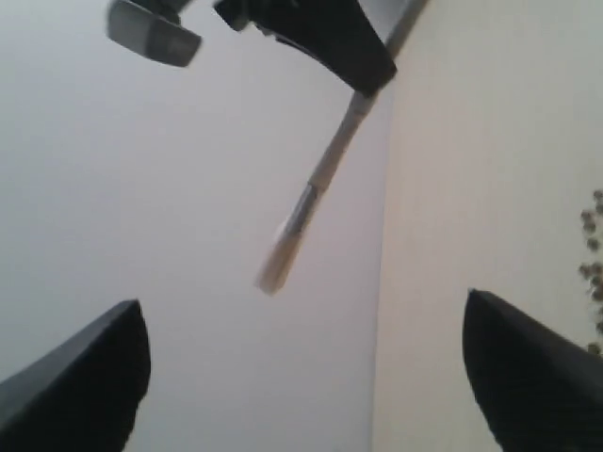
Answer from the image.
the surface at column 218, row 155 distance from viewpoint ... 0.612 m
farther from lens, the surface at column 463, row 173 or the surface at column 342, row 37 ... the surface at column 463, row 173
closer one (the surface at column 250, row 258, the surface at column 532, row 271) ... the surface at column 532, row 271
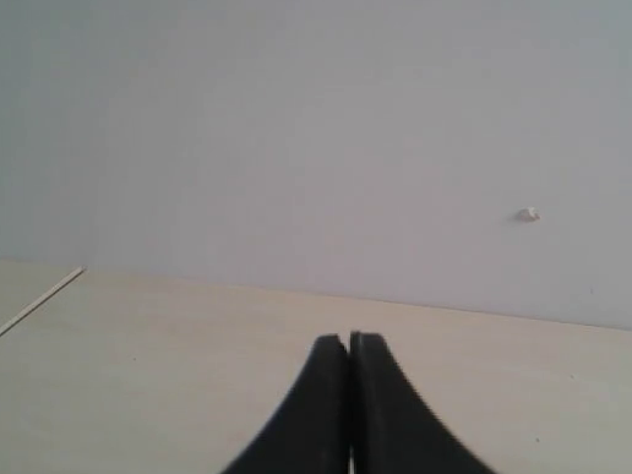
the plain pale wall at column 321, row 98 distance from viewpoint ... 0.611 m
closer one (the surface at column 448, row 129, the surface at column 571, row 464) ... the surface at column 571, row 464
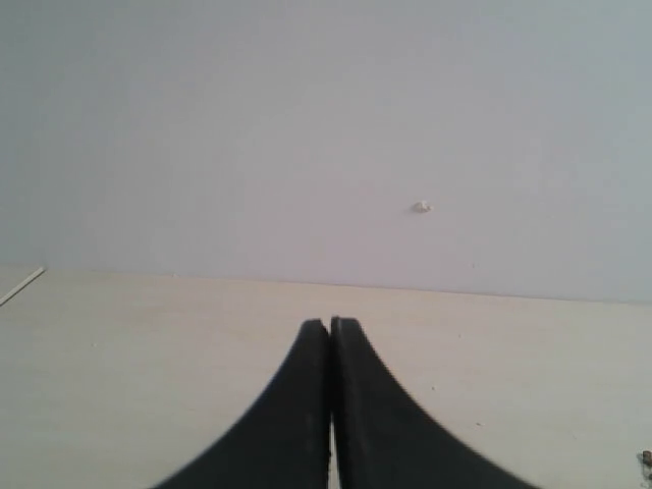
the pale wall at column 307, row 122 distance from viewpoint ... 0.610 m
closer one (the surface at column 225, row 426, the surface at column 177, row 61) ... the surface at column 225, row 426
